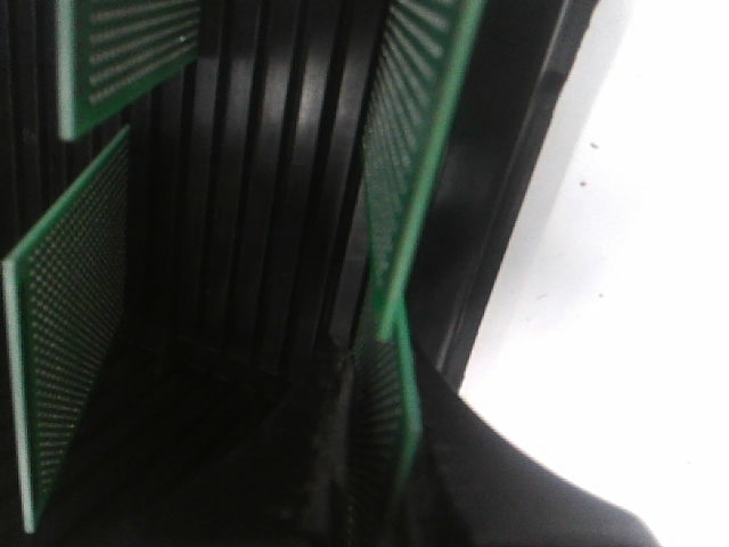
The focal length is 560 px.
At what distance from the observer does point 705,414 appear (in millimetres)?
151

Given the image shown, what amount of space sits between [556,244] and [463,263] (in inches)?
1.34

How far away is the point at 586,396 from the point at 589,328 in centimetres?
2.0

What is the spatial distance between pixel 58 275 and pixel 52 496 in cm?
5.1

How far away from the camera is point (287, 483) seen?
6.5cm

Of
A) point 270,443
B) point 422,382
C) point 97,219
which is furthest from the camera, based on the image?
point 97,219

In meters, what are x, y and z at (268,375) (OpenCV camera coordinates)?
(-0.029, 0.038, 0.168)

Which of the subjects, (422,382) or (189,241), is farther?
(189,241)

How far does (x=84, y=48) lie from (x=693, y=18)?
0.422 ft

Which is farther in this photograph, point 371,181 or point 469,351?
point 469,351

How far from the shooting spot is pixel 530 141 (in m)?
0.127

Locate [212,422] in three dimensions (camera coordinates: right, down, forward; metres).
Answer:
(-0.043, 0.049, 0.157)

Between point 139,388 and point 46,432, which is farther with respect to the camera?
point 139,388

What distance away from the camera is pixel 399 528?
7.9cm

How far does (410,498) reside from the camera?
7.6 cm

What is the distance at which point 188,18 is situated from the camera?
0.418 feet

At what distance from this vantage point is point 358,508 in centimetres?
8.8

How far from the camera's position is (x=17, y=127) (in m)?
0.164

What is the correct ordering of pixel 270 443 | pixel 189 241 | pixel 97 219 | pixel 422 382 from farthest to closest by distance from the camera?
pixel 189 241 → pixel 97 219 → pixel 422 382 → pixel 270 443

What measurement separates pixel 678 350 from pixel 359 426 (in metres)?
0.096

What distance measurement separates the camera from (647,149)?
0.458ft

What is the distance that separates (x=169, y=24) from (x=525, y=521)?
0.354 feet

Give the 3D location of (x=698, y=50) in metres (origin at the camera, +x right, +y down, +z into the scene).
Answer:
(0.078, -0.046, 0.131)
